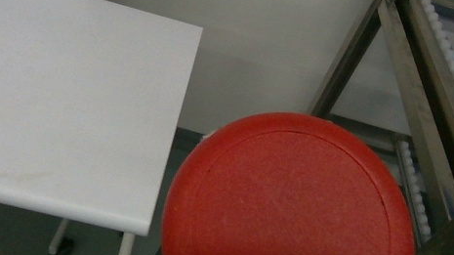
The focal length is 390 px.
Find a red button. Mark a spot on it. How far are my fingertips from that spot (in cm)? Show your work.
Where the fingertips would meet: pixel (258, 197), depth ≈ 10.0 cm
Red button: pixel (288, 236), depth ≈ 6.3 cm
Forward = object depth - fingertip depth = 6.3 - 10.0 = -3.7 cm
Right of the fingertips ≈ 0.2 cm
Down from the fingertips ≈ -0.2 cm
Straight-line distance = sqrt(forward^2 + right^2 + down^2) = sqrt((-3.7)^2 + 0.2^2 + (-0.2)^2) = 3.7 cm
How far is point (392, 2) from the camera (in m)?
0.916
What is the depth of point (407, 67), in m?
0.776
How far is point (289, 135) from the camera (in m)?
0.066
